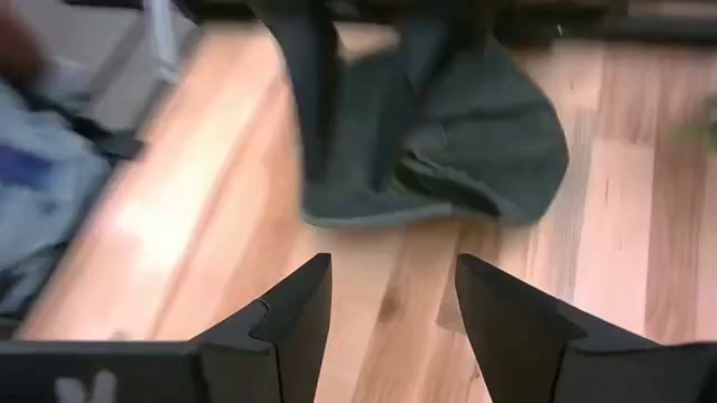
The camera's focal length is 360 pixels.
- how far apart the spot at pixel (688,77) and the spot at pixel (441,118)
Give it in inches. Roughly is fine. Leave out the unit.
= 8
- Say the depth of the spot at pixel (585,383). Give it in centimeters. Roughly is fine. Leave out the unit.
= 5
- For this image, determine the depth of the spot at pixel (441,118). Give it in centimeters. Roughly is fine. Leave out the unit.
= 33
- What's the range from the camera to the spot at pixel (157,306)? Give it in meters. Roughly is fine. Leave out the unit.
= 0.33
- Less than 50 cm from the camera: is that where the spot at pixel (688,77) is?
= Yes
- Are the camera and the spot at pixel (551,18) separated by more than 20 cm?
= Yes
